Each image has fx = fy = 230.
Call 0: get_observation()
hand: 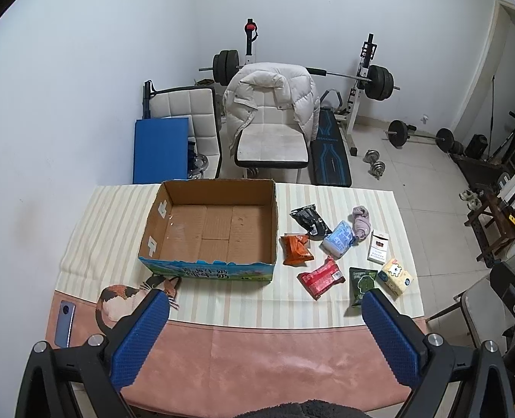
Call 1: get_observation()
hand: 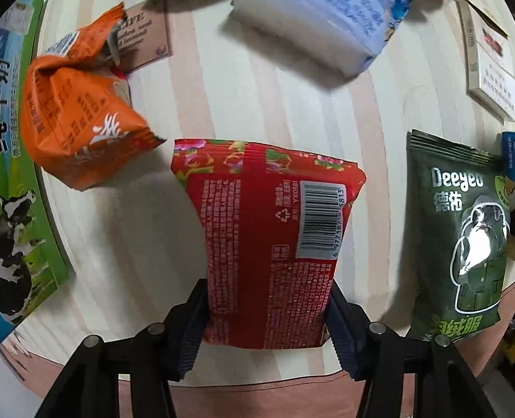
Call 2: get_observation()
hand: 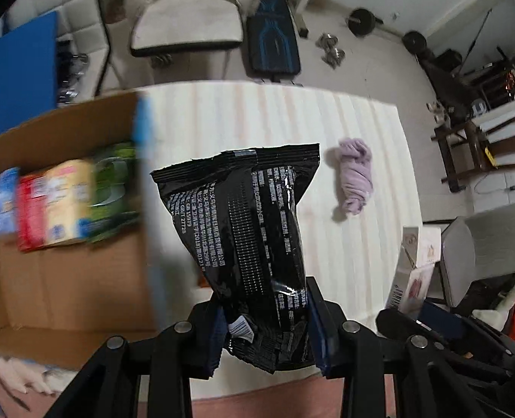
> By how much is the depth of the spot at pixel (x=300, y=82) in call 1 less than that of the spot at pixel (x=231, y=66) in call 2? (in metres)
1.023
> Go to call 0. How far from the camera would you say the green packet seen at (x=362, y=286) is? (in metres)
0.516
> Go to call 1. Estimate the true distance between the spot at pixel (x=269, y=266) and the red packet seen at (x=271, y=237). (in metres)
0.012
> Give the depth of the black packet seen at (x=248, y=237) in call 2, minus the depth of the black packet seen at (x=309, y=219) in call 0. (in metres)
-0.567
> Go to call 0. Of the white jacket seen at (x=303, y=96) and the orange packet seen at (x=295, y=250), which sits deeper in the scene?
white jacket
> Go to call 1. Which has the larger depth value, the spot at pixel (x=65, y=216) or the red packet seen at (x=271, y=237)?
spot at pixel (x=65, y=216)
